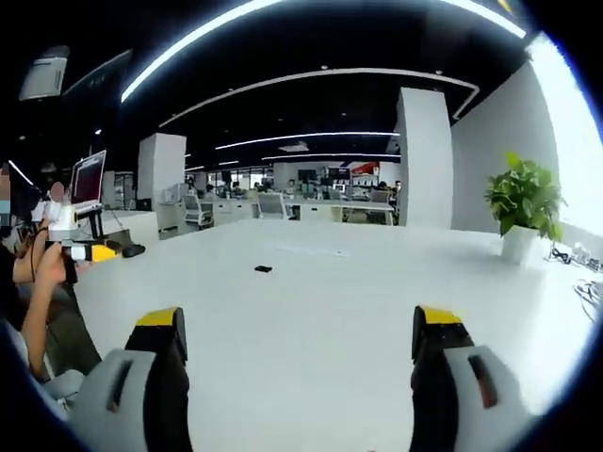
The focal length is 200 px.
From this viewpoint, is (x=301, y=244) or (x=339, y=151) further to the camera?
(x=339, y=151)

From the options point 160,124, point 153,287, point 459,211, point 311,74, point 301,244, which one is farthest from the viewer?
point 160,124

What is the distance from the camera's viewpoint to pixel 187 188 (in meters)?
3.824

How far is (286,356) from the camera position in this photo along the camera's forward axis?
200mm

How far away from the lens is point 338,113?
12.014 feet

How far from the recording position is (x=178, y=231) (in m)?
3.688

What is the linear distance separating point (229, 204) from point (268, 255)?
2.715 metres

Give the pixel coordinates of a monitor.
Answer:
[88, 179]

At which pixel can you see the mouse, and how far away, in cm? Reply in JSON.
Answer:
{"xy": [133, 250], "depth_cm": 50.1}

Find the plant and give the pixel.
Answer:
(523, 201)

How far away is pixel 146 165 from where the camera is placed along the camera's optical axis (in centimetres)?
379.8

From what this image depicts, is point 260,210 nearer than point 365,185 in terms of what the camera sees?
Yes

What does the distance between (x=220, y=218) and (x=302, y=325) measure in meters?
3.147

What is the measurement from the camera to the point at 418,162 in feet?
7.419

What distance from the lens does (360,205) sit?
8.318 feet

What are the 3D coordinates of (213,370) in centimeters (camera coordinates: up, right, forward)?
(-16.5, -9.9, 16.4)

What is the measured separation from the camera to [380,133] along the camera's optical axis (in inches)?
170.19

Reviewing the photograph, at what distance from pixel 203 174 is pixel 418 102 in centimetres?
576.1

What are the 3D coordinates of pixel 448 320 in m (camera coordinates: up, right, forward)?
(-0.048, 0.075, 0.070)

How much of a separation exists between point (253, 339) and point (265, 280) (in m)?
0.189
